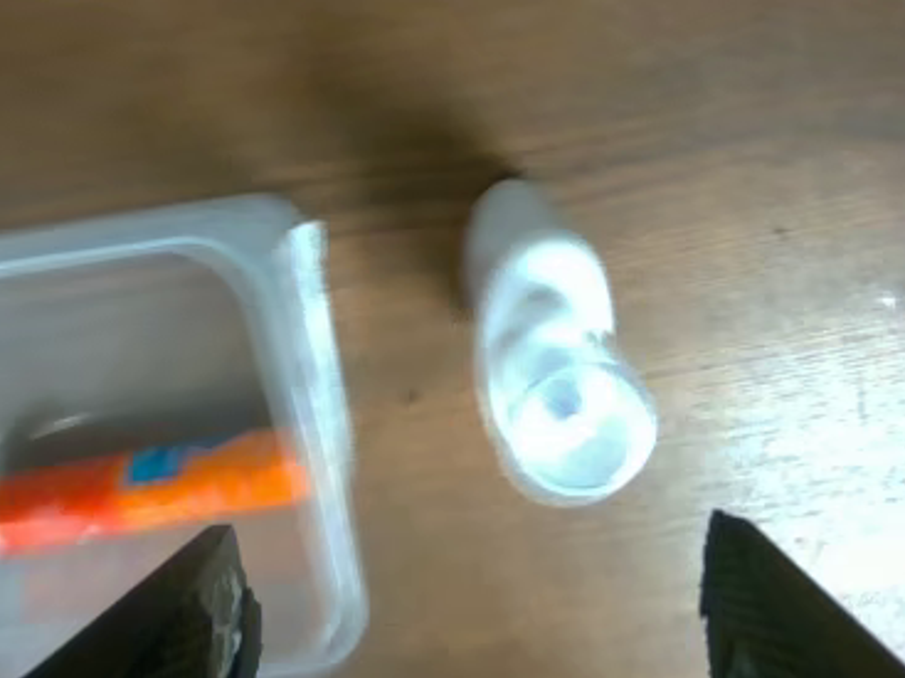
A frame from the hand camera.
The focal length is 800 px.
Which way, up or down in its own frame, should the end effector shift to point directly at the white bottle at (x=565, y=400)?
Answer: down
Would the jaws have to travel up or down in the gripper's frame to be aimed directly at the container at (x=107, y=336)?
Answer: down
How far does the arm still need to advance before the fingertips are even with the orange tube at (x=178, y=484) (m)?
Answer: approx. 0.148 m
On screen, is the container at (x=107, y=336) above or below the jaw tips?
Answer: above
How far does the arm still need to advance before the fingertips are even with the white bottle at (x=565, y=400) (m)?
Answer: approx. 0.082 m
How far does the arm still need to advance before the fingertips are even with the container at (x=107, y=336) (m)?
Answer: approx. 0.185 m
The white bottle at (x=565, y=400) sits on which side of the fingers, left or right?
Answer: right
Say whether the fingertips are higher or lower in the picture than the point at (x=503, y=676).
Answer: higher
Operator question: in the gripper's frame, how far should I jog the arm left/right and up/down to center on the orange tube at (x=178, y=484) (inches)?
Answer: left: 3.6 in and down: 4.3 in
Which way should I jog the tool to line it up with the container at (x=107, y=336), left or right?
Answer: left
